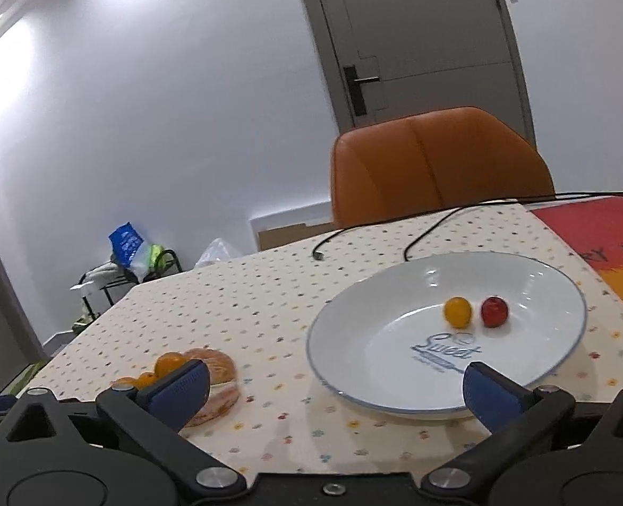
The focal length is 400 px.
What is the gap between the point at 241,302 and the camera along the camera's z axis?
0.50 meters

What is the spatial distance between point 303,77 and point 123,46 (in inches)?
40.15

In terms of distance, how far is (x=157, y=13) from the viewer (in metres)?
1.66

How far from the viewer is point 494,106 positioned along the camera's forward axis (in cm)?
158.1

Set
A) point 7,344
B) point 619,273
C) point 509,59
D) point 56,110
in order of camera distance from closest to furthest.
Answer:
point 619,273, point 509,59, point 56,110, point 7,344

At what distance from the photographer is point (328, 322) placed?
1.058ft

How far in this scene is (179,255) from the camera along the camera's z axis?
2.10 meters

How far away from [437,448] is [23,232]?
2.96 meters

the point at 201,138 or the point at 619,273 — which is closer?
the point at 619,273

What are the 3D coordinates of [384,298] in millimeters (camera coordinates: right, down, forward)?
(65, 41, 353)

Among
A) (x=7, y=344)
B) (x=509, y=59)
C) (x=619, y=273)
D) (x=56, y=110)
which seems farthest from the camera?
(x=7, y=344)

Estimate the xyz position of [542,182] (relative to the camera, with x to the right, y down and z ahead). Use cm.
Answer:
(47.2, -15.0, 71.2)

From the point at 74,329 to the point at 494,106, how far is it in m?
2.61

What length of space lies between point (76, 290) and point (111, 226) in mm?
421

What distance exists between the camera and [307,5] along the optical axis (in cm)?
155.6

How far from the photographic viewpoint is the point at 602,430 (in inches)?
2.24

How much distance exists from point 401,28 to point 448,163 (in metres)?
1.12

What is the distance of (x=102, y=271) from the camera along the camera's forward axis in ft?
6.56

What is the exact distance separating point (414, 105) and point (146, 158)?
136.6 centimetres

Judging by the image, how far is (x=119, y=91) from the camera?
1.83m

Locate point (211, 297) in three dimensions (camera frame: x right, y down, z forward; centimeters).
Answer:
(-14.3, 6.2, 54.9)

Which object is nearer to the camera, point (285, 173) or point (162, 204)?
point (285, 173)
